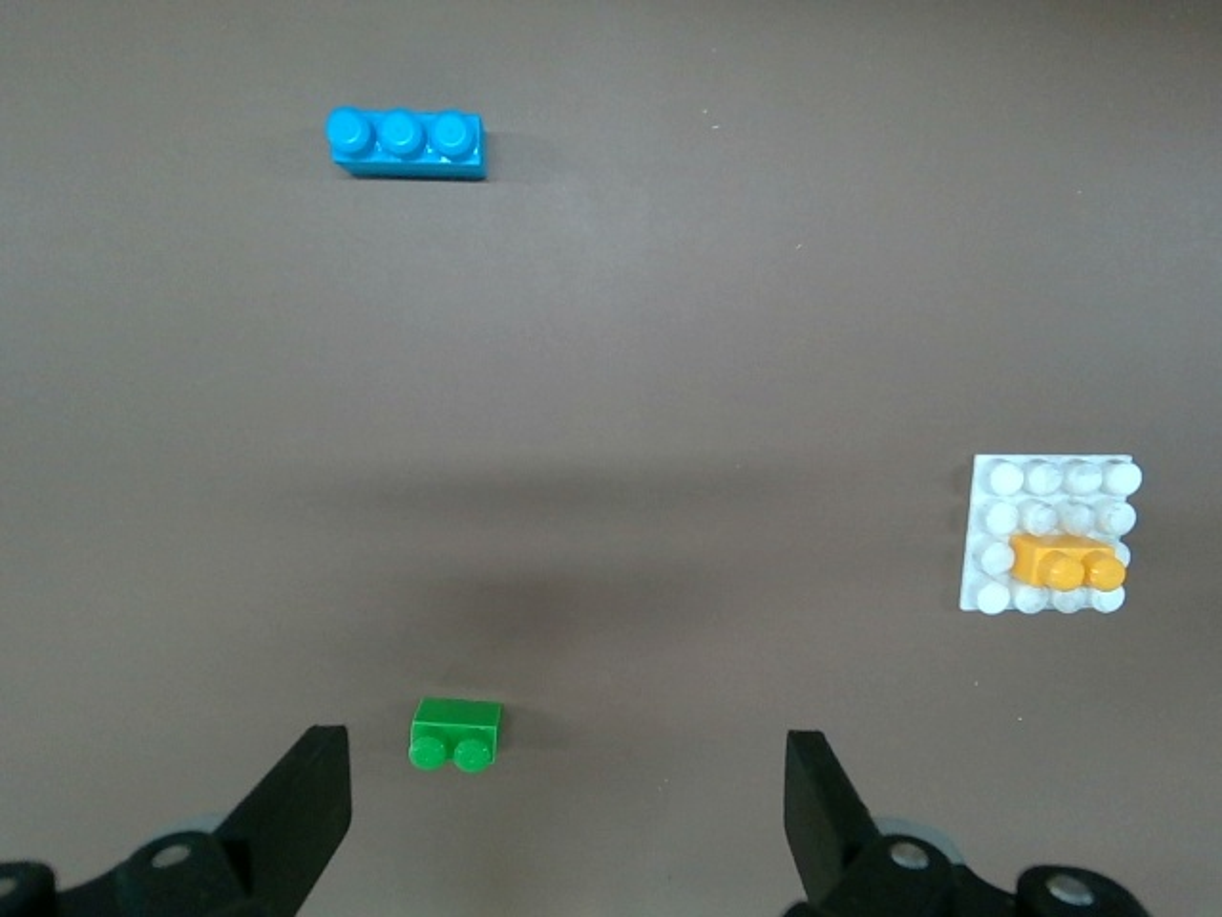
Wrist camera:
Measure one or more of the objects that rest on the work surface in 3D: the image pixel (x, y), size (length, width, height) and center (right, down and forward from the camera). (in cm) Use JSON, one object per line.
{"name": "blue toy brick", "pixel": [394, 142], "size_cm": [9.5, 3.7, 4.9], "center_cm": [-12.9, -20.2, 48.5]}
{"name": "green toy brick", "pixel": [463, 732], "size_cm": [6.3, 3.1, 5.1], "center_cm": [-11.7, 20.6, 55.7]}
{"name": "white toy brick plate", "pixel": [1045, 532], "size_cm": [12.6, 12.5, 5.4], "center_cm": [34.5, 6.2, 55.7]}

